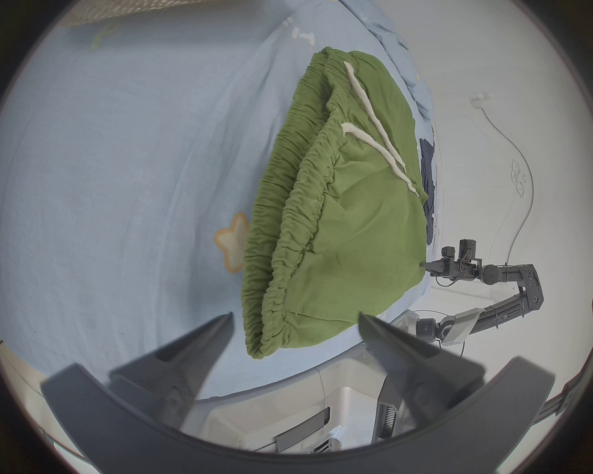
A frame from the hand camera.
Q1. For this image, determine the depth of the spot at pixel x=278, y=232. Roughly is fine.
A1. It's 0.10 metres away.

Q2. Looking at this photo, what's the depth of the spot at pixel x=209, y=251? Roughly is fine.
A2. It's about 0.09 metres away.

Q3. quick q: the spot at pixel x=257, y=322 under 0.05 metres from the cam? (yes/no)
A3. no

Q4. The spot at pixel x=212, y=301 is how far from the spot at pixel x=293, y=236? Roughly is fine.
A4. Close to 0.07 metres.

